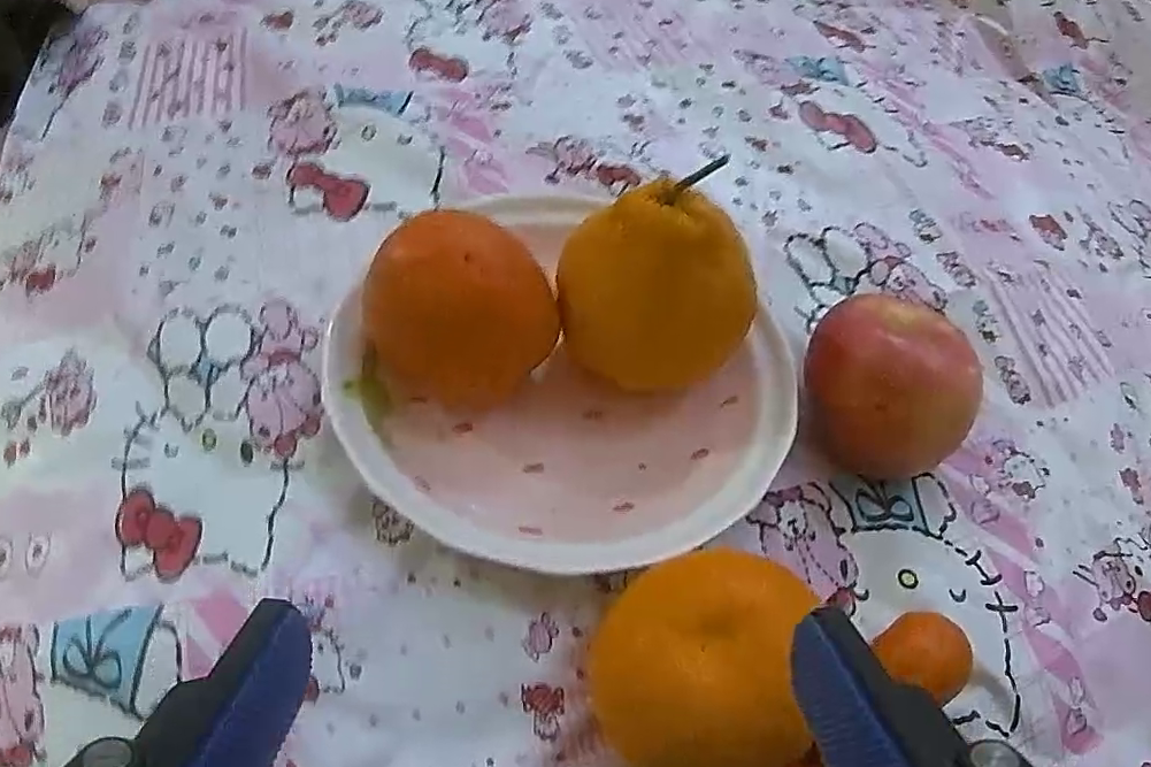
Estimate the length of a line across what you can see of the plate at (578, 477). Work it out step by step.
Real size ≈ 18.2 cm
Edges: (329, 421), (791, 444)
Size in the image = √((791 - 329)² + (444 - 421)²) = 463 px
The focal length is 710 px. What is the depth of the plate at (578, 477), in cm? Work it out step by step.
Depth = focal length × real size / size in the image = 710 × 18.2 / 463 = 27.9 cm
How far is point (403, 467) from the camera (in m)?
0.27
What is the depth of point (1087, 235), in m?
0.39
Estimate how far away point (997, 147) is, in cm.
43.5
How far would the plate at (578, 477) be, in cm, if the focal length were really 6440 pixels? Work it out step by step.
Depth = focal length × real size / size in the image = 6440 × 18.2 / 463 = 253.1 cm
